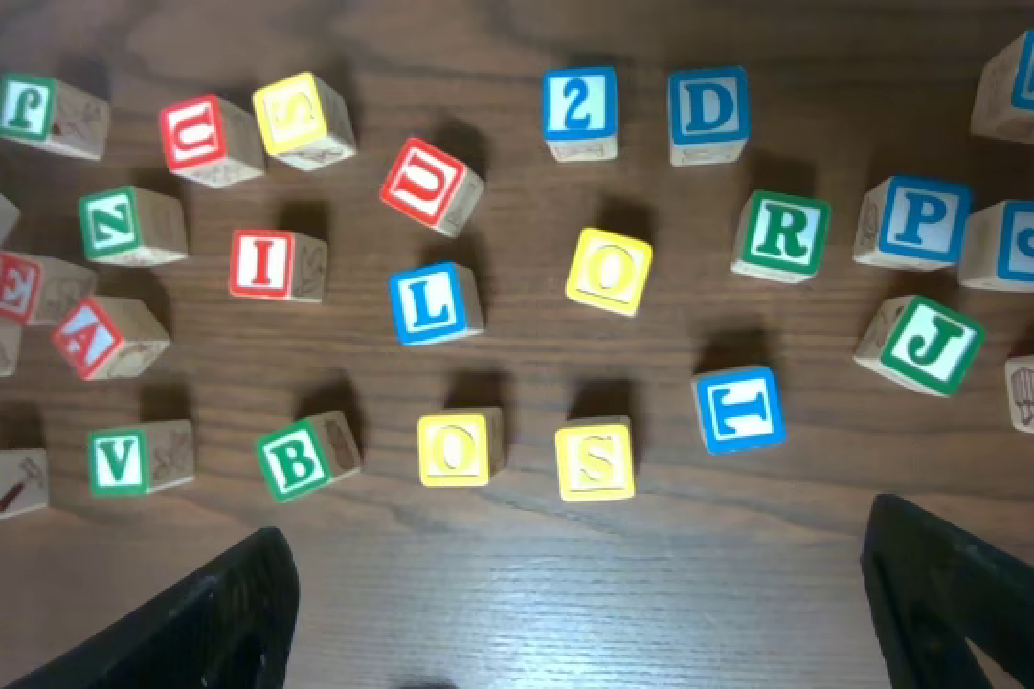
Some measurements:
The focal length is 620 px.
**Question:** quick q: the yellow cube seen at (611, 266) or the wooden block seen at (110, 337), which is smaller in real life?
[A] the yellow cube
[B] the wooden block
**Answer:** A

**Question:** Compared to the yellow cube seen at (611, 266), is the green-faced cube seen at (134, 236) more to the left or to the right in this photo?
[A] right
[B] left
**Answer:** B

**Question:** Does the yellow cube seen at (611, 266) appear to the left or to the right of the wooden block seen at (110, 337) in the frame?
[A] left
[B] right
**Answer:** B

